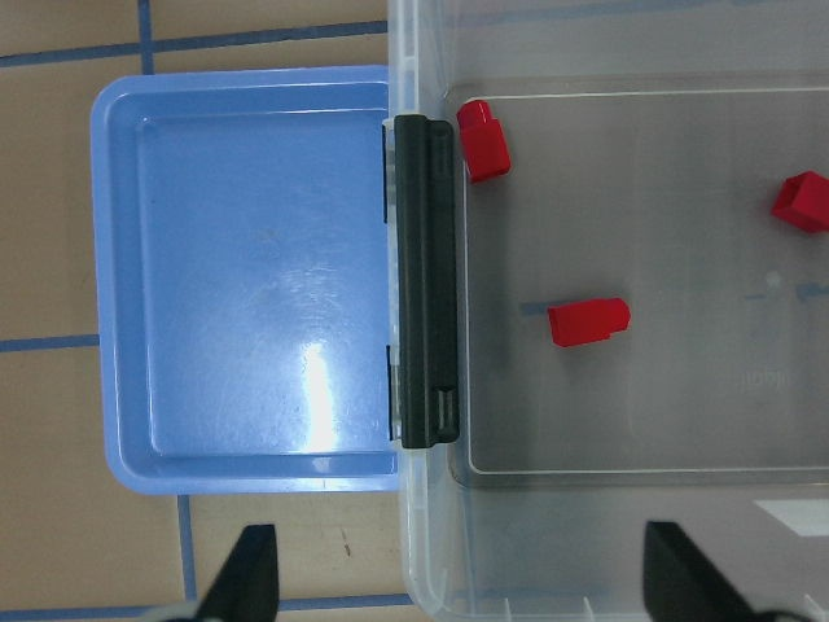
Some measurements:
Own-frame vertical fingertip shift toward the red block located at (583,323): up
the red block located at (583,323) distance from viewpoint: 0.459 m
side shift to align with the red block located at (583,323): 0.114 m right
